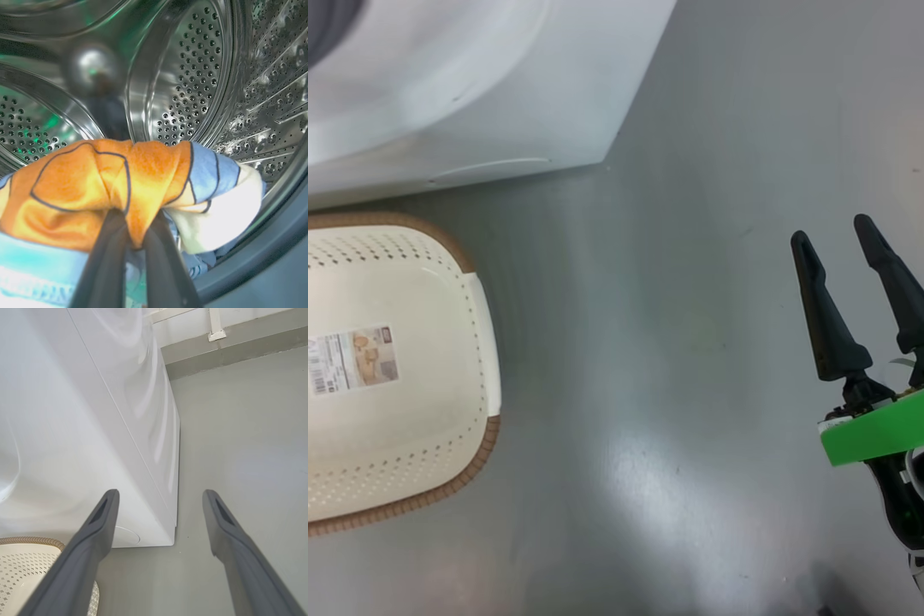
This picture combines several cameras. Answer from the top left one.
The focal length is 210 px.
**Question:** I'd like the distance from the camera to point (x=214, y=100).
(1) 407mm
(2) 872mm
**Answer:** 1

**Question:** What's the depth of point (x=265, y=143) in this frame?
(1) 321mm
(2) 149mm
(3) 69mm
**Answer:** 1

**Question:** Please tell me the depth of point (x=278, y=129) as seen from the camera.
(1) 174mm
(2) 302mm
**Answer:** 2

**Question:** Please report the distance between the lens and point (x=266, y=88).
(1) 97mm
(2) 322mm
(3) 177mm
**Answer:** 2

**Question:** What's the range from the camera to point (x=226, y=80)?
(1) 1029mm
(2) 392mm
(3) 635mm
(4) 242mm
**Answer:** 2

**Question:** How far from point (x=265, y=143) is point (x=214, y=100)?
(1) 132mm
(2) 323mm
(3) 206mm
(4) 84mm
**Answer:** 1

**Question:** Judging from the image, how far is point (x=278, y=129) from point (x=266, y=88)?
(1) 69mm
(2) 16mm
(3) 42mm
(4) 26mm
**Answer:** 1

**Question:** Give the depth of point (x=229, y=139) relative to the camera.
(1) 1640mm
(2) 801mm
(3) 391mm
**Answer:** 3

